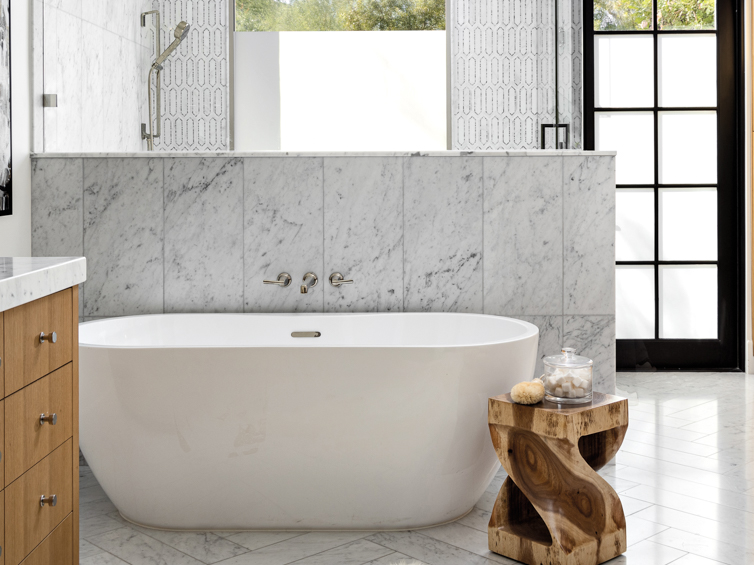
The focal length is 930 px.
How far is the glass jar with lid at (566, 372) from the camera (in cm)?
247.1
